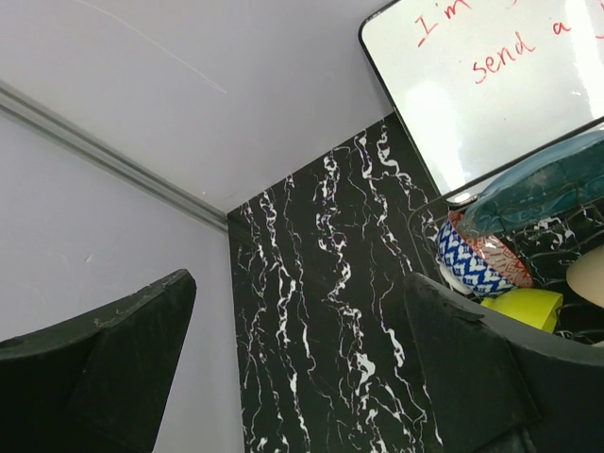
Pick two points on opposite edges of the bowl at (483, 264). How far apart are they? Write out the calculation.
Actual span ≈ 9.3 cm
Edges: (437, 236), (512, 288)
Span in the image = √((512 − 437)² + (288 − 236)²) = 91 px
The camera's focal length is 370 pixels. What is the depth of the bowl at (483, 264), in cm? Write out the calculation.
Depth = focal length × actual span / span in the image = 370 × 9.3 / 91 = 37.8 cm
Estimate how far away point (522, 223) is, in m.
0.451
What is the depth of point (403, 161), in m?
0.624
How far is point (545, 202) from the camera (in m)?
0.418
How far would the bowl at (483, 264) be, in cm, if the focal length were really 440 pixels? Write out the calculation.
Depth = focal length × actual span / span in the image = 440 × 9.3 / 91 = 45.0 cm
